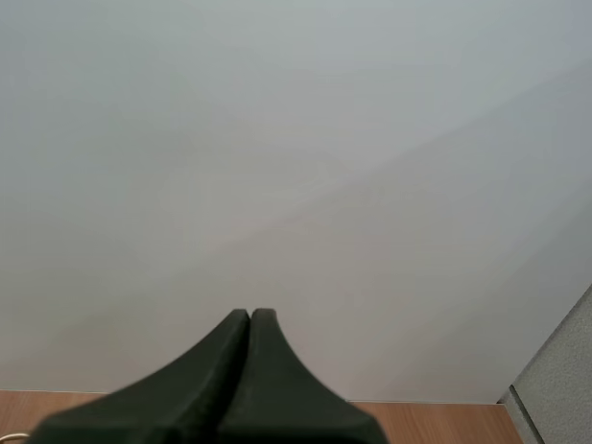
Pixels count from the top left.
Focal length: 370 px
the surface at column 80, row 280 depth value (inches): 16.3
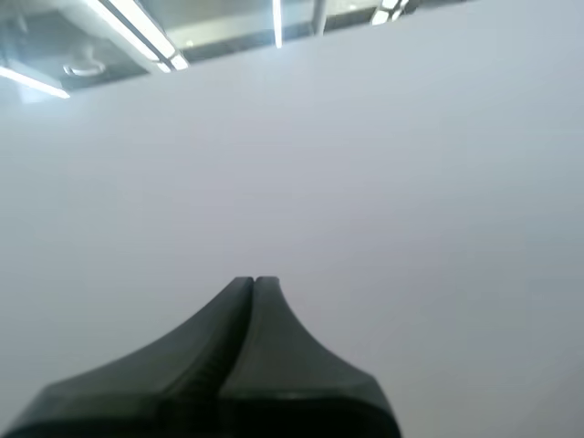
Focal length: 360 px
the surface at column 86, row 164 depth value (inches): 15.6
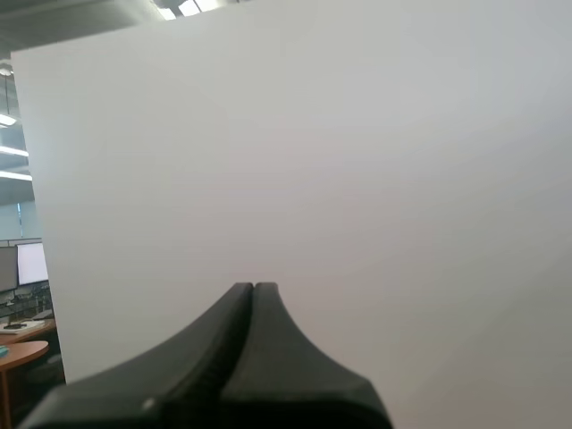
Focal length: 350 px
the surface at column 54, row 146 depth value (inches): 23.5
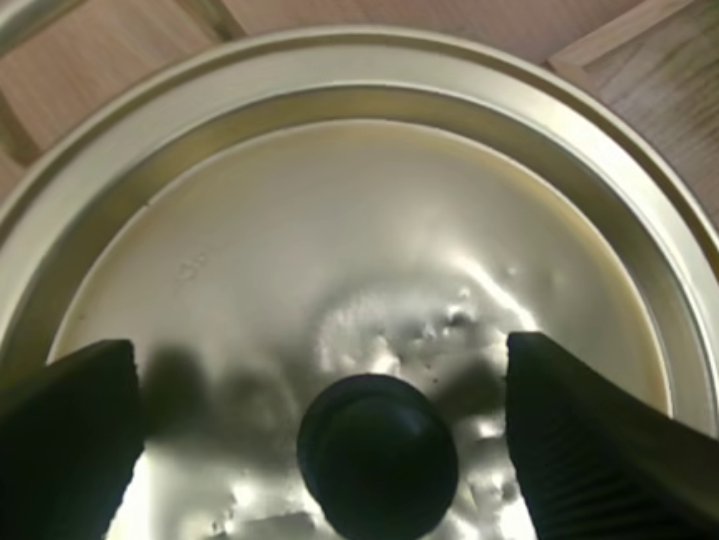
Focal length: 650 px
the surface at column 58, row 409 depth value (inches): 3.8
